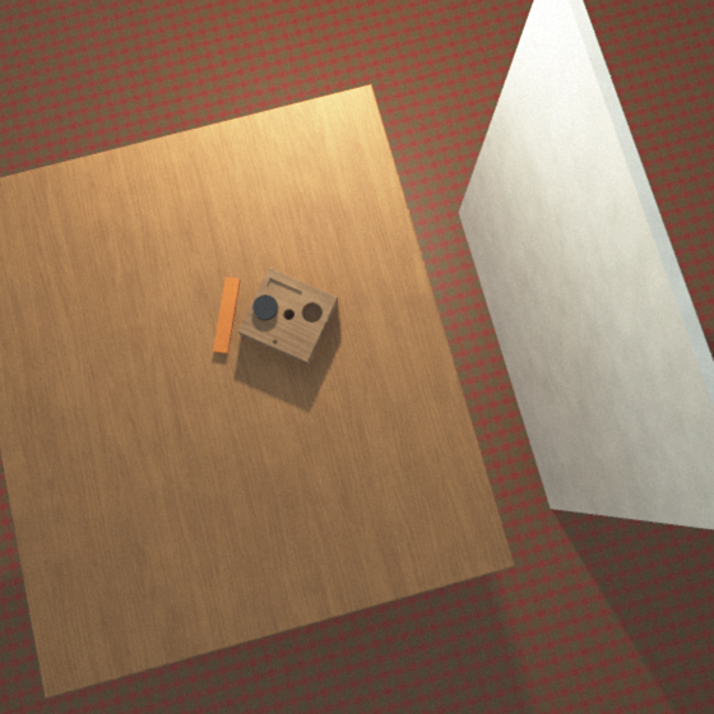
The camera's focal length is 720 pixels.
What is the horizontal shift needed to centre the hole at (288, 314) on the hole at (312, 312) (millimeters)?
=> 37
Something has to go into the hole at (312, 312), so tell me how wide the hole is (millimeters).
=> 33
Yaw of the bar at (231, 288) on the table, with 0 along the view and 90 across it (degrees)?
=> 9
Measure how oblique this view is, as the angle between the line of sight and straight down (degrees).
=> 10
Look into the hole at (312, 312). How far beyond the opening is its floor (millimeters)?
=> 16
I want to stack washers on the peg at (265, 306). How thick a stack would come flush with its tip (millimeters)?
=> 8
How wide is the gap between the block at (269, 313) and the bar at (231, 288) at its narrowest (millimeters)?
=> 15
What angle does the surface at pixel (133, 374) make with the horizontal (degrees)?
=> 0
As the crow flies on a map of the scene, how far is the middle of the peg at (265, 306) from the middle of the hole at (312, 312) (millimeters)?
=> 74
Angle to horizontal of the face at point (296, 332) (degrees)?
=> 0
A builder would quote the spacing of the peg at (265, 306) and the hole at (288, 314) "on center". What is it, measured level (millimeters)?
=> 38
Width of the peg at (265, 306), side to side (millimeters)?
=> 40
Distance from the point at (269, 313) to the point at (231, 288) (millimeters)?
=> 89
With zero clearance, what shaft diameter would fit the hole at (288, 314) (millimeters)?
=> 18
